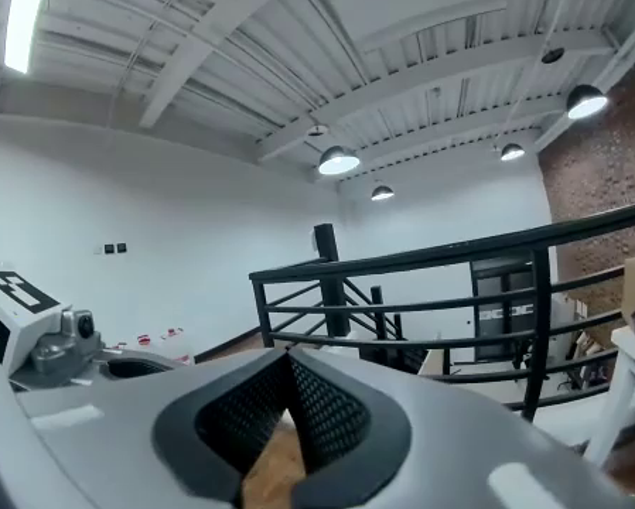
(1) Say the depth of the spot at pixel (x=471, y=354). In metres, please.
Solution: 4.91
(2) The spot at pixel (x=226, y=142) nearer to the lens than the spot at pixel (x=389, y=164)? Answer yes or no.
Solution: Yes.
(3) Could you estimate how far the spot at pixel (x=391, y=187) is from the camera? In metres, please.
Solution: 5.53
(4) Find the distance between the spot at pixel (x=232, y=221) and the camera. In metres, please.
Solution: 2.73
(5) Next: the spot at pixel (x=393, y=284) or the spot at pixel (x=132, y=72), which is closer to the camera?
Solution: spot at pixel (x=132, y=72)
